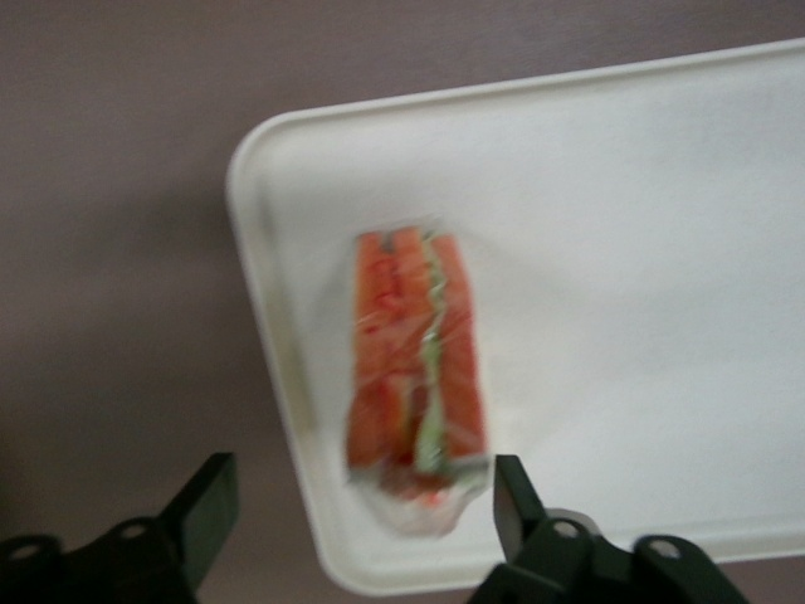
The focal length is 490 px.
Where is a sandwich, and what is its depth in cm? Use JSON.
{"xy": [416, 365], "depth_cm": 16.7}
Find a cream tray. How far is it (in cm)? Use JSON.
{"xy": [630, 251], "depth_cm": 22.8}
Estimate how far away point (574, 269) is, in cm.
23.1
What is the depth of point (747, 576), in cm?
29.6
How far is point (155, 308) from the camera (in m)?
0.240
